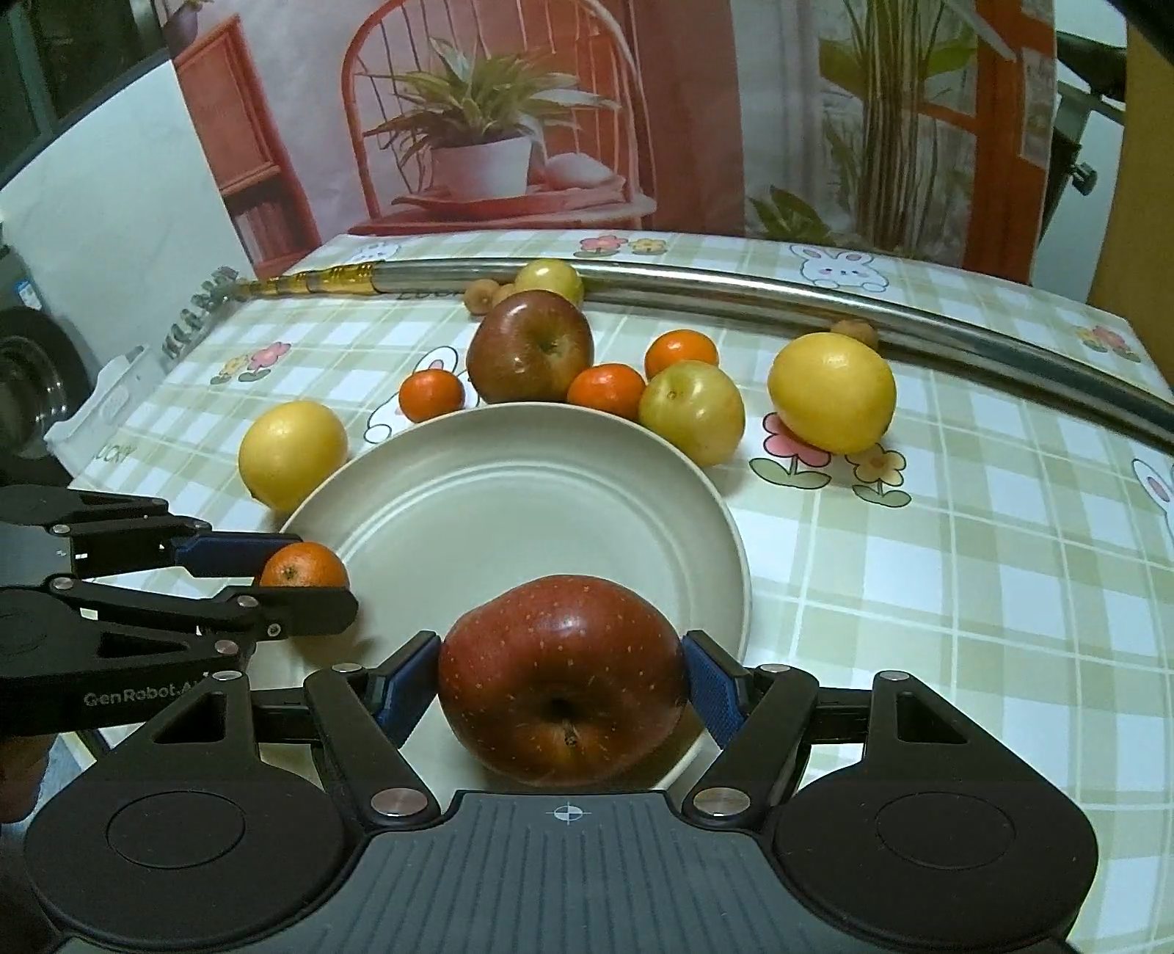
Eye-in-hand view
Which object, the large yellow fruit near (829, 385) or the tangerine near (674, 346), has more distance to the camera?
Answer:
The tangerine.
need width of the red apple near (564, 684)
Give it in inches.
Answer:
2.3 inches.
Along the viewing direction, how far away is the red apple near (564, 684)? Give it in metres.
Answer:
0.116 metres.
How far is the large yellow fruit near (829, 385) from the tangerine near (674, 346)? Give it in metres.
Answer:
0.084 metres.
